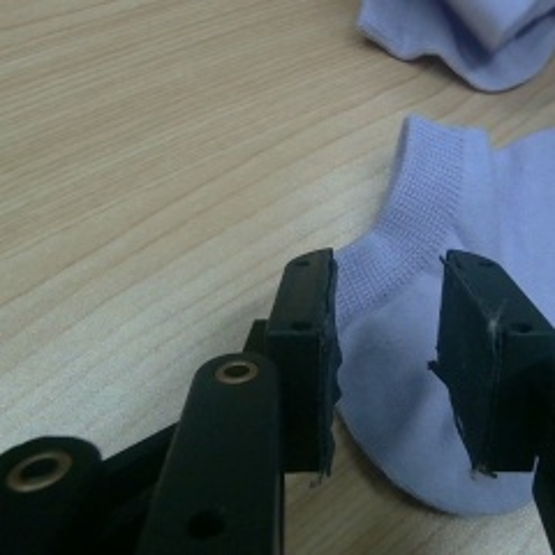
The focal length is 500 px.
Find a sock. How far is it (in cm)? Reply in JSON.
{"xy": [493, 38], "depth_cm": 16.0}
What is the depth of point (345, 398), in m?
0.102
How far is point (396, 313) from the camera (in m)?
0.110
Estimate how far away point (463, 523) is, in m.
0.108
